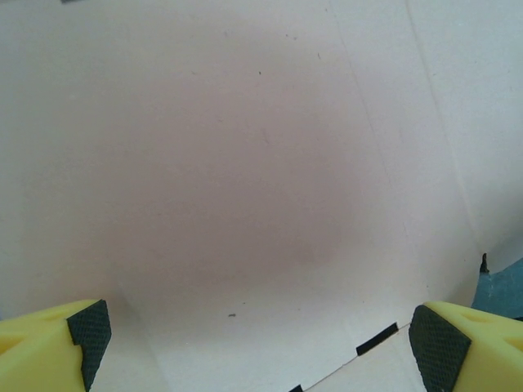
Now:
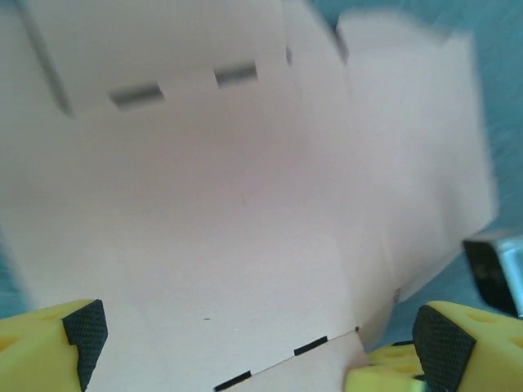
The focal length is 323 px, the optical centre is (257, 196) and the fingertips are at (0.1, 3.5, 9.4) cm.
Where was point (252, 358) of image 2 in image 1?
[303, 366]
